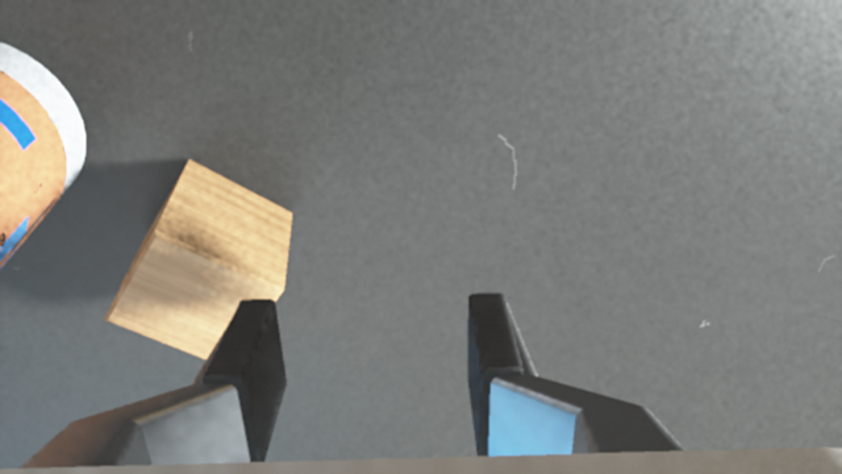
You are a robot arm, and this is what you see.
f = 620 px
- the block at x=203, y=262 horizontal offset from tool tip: Left by 1.7 inches
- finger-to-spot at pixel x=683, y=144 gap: 5.1 inches
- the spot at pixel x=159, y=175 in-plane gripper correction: Left by 2.7 inches and up by 0.5 inches
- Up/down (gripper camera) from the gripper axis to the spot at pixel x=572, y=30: Up
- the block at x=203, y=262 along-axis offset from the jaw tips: 1.1 inches
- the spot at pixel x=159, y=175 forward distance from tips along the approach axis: 2.7 inches
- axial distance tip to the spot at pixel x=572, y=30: 3.1 inches
